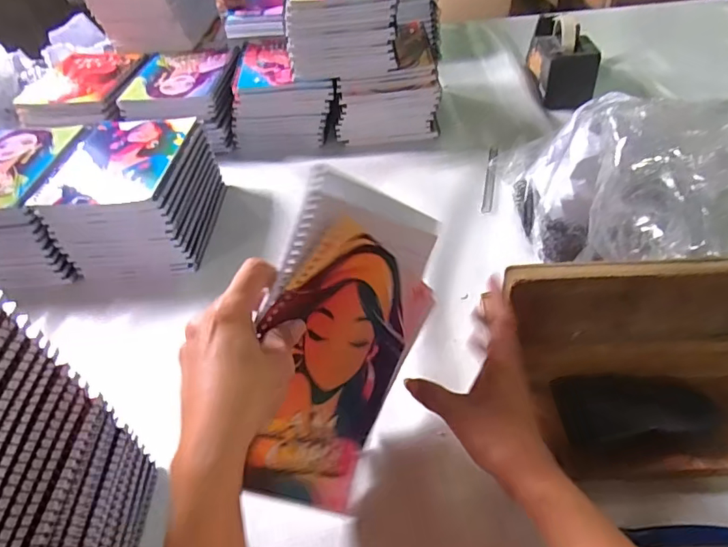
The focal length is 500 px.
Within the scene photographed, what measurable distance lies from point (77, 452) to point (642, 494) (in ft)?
1.35

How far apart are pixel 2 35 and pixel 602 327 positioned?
2.16m

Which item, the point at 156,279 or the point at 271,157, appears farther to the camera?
the point at 271,157

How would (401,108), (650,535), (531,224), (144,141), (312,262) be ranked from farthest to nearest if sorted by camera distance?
(401,108), (144,141), (531,224), (650,535), (312,262)

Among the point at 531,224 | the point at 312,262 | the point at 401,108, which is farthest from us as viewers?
the point at 401,108

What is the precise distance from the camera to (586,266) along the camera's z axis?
1.346ft

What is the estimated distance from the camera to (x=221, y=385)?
0.27m

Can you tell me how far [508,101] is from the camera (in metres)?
0.83

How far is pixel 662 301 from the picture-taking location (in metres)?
0.41

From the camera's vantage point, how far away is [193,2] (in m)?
0.89

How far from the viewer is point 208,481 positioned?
0.825 feet

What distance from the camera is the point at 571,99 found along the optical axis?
2.660 feet

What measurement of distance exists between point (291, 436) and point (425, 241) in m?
0.19

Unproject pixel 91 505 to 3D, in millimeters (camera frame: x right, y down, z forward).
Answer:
(-183, 156, 334)

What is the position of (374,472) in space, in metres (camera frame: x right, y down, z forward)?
(0.009, 0.167, 0.419)

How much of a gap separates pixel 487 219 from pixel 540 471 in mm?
385

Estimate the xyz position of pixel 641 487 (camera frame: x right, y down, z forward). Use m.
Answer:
(0.218, 0.167, 0.393)

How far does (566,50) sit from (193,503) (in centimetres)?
81.9

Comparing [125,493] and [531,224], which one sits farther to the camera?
[531,224]

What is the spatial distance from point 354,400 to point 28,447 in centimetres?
22.1

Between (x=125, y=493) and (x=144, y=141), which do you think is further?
(x=144, y=141)

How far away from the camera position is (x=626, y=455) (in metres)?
0.40

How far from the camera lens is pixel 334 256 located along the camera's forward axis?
0.34m
